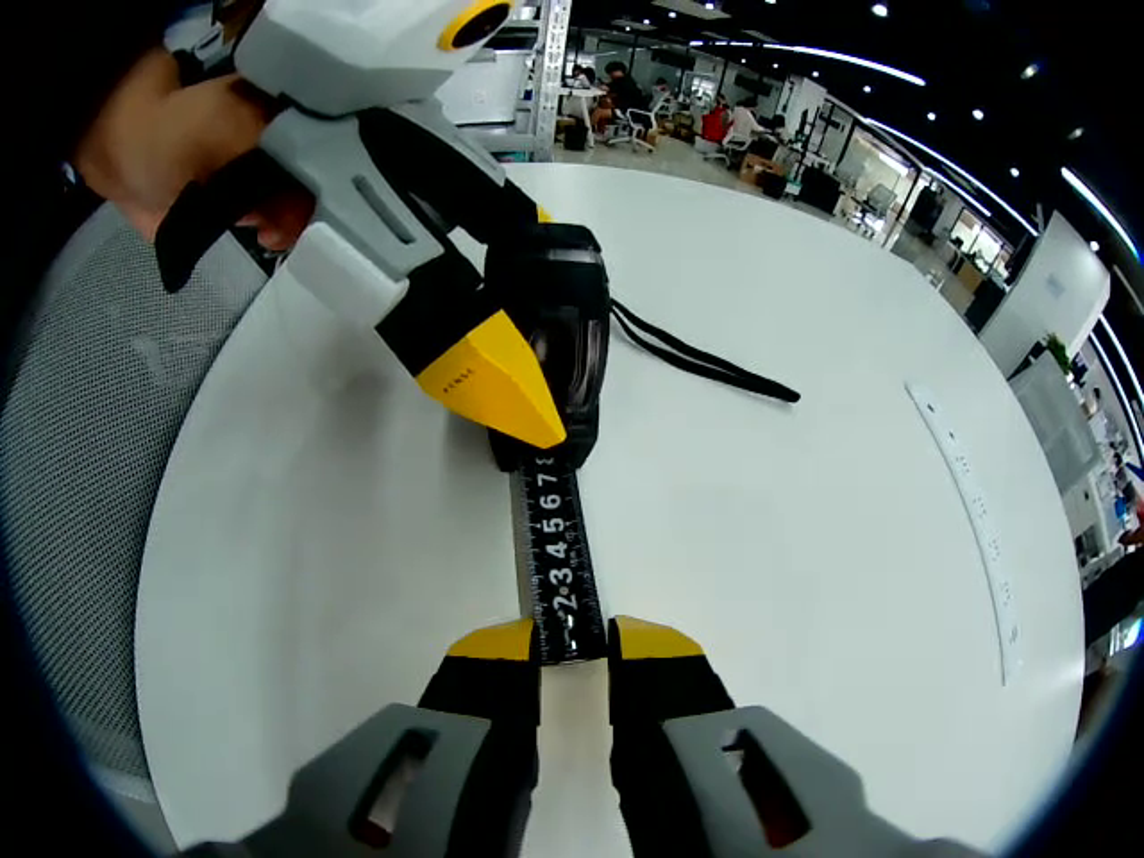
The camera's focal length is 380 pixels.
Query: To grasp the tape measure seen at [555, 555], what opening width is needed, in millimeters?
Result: 23 millimeters
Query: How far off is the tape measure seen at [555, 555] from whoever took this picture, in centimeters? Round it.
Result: 13 centimeters
